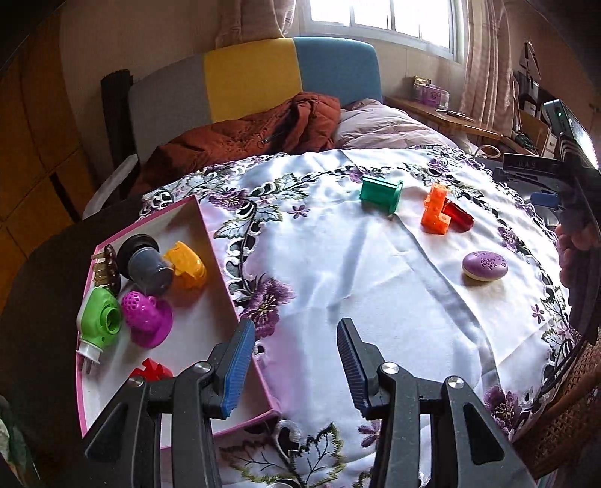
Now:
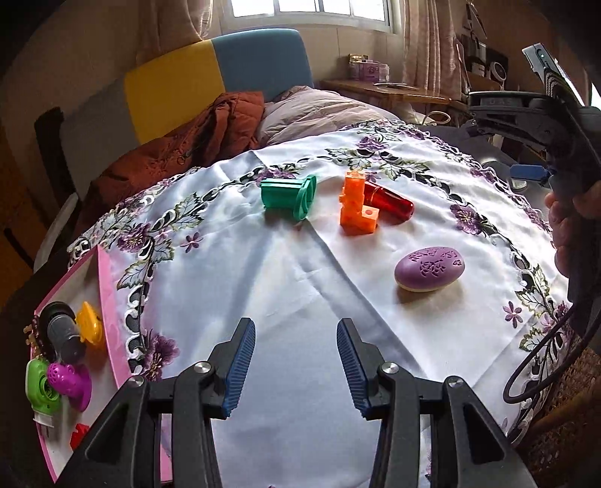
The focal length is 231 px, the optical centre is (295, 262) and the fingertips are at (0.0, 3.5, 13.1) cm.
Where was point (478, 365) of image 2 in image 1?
[513, 341]
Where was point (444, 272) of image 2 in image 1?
[495, 269]
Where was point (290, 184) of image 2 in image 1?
[387, 184]
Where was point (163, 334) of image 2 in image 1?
[277, 278]
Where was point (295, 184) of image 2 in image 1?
[391, 185]
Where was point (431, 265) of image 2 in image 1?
[488, 261]
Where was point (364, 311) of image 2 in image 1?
[443, 285]
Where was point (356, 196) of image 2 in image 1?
[437, 204]
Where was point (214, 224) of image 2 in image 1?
[318, 201]
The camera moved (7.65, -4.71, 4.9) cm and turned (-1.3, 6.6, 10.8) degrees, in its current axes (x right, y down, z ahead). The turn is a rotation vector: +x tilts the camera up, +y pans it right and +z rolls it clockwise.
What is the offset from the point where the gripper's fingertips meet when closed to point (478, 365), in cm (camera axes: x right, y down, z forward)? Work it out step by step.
Match in image 1: (513, 341)
Lens distortion: too large to triangulate
Depth: about 13.0 cm
Right of the camera: about 14.9 cm
Down from the camera: about 8.5 cm
Offset = (right, down, depth) - fingertips = (14.9, 8.5, 13.0) - (0.0, 3.5, 13.1) = (14.9, 5.0, -0.1) cm
If I closed now, would that point be between the fingertips? no
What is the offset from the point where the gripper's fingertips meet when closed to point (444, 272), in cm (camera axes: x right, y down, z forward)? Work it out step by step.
Match in image 1: (495, 269)
Lens distortion: too large to triangulate
Depth: about 16.7 cm
Right of the camera: about 12.6 cm
Down from the camera: about 0.9 cm
Offset = (right, down, depth) - fingertips = (12.6, 0.9, 16.7) - (0.0, 3.5, 13.1) = (12.6, -2.6, 3.6) cm
If I closed now, would that point be between the fingertips? no
